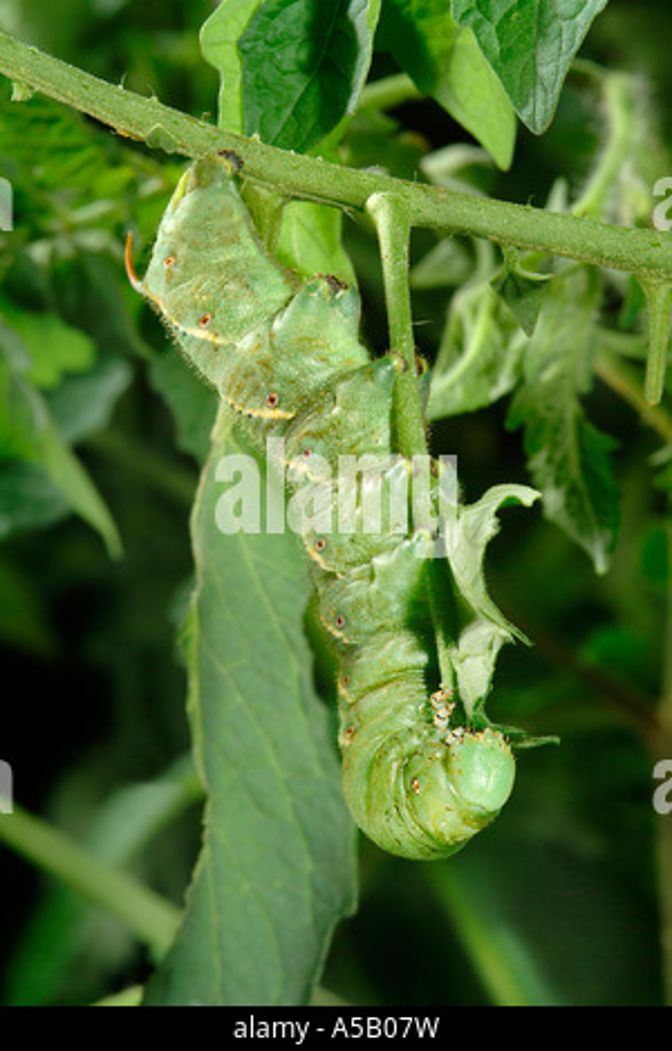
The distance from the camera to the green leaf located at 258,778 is 190 mm.
